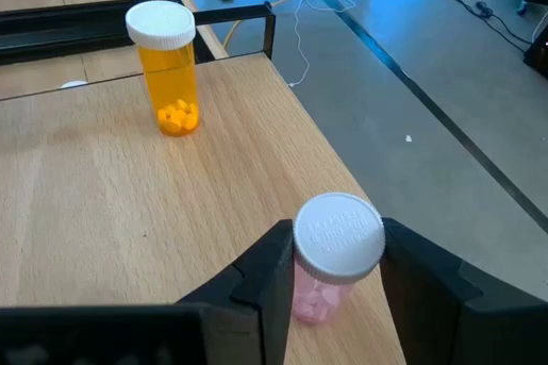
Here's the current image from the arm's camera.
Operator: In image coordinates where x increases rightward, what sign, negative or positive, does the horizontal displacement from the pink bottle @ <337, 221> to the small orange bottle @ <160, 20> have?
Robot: Negative
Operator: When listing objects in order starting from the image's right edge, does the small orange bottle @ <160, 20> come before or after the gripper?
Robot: After
